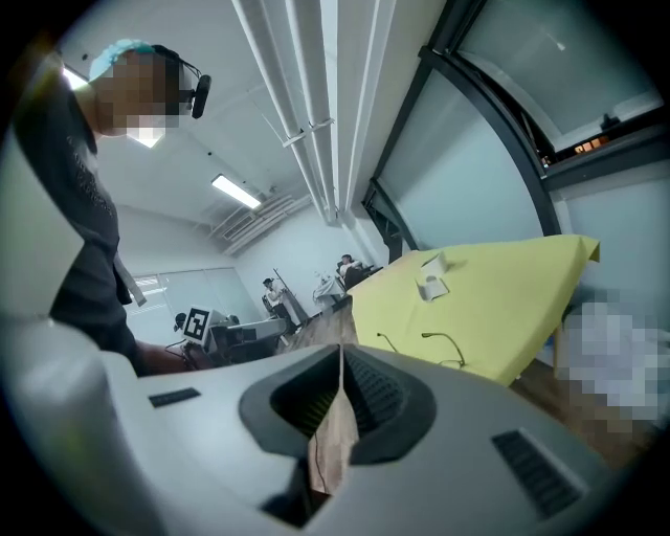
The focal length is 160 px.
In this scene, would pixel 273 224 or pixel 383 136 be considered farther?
pixel 273 224

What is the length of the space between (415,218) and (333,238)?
88.73 inches

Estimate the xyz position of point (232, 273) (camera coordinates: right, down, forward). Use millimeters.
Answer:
(-2663, 244, 3445)

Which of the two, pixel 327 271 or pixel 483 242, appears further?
pixel 327 271

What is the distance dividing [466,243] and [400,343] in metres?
1.272

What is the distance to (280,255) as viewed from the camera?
3711 millimetres

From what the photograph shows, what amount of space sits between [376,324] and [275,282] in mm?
3502

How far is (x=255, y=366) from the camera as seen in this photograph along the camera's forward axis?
0.220 ft

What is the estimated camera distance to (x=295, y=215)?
3719mm

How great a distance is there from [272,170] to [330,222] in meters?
1.716

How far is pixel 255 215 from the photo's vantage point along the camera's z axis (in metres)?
3.230

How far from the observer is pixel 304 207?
3724mm

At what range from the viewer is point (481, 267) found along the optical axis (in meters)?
0.492

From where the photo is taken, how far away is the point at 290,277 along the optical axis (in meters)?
3.709

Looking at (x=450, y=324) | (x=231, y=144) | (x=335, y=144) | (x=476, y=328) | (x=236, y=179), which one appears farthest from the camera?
(x=236, y=179)

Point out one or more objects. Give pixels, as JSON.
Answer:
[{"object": "glasses", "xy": [427, 334]}]

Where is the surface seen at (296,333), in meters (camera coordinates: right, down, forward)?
(-1.047, 1.668, 3.513)

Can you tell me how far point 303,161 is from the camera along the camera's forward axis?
1.290m
